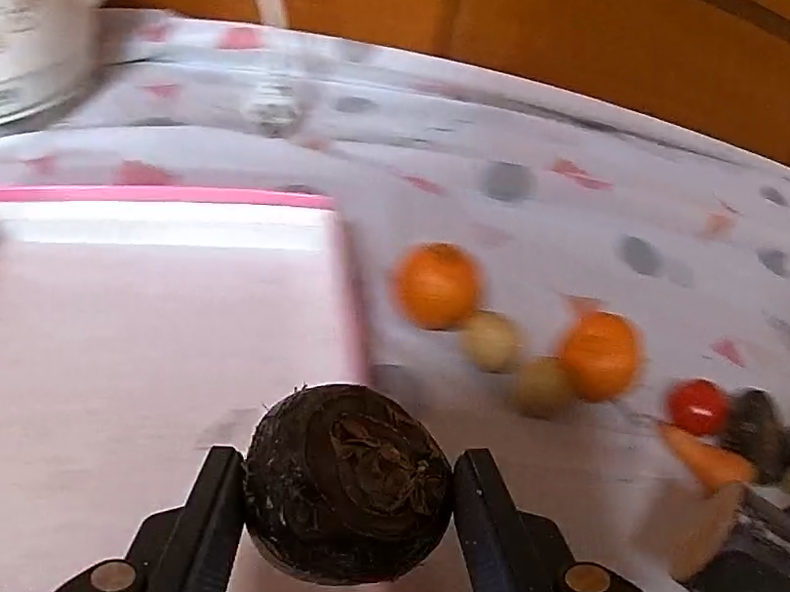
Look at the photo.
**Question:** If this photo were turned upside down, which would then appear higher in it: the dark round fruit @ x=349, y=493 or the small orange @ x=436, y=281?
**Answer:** the dark round fruit

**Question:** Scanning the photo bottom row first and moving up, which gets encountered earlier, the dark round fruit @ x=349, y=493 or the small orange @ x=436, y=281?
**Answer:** the dark round fruit

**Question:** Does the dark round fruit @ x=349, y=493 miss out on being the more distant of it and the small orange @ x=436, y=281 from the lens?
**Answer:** yes

